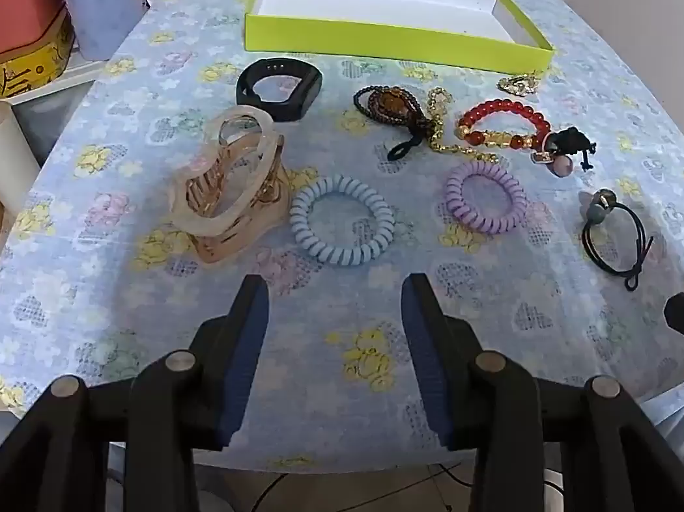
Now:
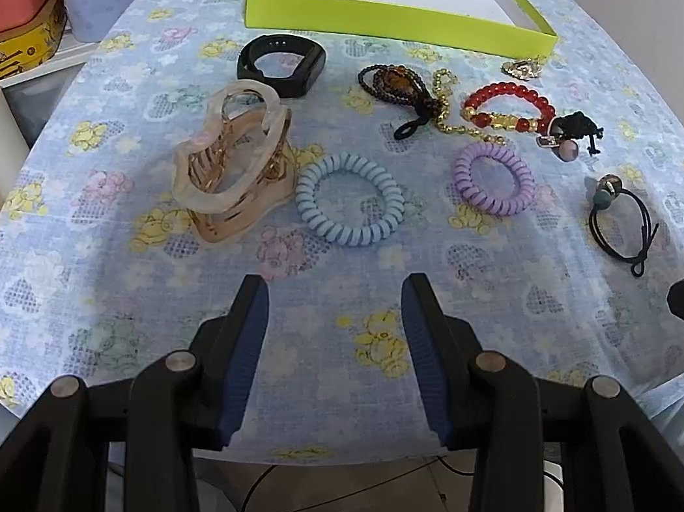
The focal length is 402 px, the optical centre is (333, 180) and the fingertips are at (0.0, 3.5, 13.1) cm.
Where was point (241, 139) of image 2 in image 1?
[239, 163]
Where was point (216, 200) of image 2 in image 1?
[212, 224]
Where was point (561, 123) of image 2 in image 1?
[555, 139]
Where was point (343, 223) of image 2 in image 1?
[335, 244]
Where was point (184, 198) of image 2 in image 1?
[181, 221]
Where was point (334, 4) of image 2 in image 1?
[331, 25]
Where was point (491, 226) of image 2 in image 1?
[481, 244]
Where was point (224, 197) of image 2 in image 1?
[220, 220]
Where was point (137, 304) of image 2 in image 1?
[138, 320]
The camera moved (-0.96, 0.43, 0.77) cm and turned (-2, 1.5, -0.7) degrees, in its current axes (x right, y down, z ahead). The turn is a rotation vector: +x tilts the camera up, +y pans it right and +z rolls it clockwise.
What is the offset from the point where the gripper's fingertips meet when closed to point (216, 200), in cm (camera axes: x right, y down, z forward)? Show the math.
Same point in image 1: (212, 224)
Lens distortion: too large to triangulate
Depth by eye ≈ 15.2 cm
Right of the camera ≈ -4.6 cm
Down from the camera ≈ 0.8 cm
From the fingertips = (right, down, depth) − fingertips = (-4.6, 0.8, 15.2) − (0.0, 3.5, 13.1) = (-4.6, -2.7, 2.1) cm
Would the fingertips close on that exact spot? no
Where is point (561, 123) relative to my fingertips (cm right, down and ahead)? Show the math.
Same point in image 1: (555, 139)
Lens distortion: too large to triangulate
Depth by eye ≈ 24.7 cm
Right of the camera ≈ 16.0 cm
Down from the camera ≈ -4.0 cm
From the fingertips = (right, down, depth) − fingertips = (16.0, -4.0, 24.7) − (0.0, 3.5, 13.1) = (16.0, -7.5, 11.6) cm
Would the fingertips close on that exact spot? no
